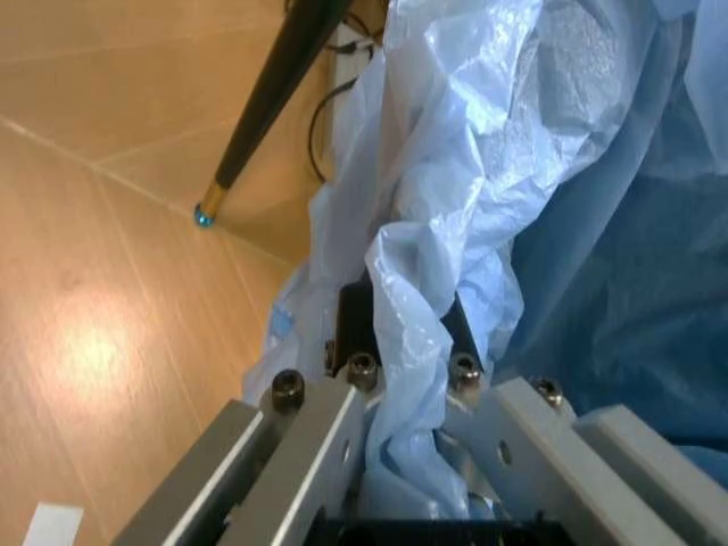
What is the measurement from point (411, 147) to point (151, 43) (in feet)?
2.248

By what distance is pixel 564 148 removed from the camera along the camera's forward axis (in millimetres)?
132

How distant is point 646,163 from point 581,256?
3.7cm

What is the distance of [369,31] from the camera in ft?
2.941

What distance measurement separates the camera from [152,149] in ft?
1.905

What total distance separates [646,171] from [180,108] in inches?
25.94

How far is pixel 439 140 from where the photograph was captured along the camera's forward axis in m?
0.104

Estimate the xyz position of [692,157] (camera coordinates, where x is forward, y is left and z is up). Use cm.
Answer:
(14.1, -12.6, 3.4)

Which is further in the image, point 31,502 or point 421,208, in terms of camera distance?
point 31,502

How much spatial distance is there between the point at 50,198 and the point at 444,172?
59.9cm

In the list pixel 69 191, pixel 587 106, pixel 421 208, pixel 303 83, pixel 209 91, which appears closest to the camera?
pixel 421 208

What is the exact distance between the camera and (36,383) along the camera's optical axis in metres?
0.449

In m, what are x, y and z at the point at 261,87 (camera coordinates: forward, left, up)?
(0.406, 0.113, 0.157)

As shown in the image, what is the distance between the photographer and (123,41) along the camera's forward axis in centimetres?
59.4

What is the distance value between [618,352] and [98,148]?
652mm

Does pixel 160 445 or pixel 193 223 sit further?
pixel 193 223

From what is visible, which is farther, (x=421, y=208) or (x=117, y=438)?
(x=117, y=438)

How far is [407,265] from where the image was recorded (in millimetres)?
106

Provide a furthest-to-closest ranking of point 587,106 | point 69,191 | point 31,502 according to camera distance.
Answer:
1. point 69,191
2. point 31,502
3. point 587,106

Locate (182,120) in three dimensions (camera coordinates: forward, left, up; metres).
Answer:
(0.616, 0.304, 0.198)

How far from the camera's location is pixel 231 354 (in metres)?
0.574

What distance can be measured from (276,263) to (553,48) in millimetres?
563

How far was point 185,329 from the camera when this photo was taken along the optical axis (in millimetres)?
548
